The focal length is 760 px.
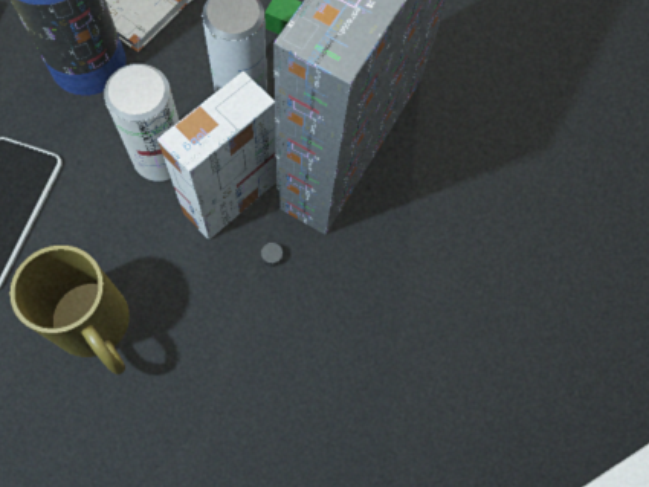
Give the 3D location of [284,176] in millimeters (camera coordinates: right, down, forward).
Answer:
(-34, -58, 651)

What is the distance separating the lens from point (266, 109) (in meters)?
0.59

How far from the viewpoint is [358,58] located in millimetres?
463

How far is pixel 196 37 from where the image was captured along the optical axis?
2.588 feet

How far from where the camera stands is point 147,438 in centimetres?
66.2

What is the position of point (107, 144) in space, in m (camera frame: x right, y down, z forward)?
(-0.214, -0.098, 0.746)

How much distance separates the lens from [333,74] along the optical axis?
0.46 meters

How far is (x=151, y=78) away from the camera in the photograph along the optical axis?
0.62 meters

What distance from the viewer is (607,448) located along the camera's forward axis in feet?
2.23

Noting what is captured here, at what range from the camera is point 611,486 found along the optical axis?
0.55 meters

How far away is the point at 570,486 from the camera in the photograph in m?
0.67

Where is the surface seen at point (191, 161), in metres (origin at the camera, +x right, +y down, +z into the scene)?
(-0.100, -0.062, 0.568)
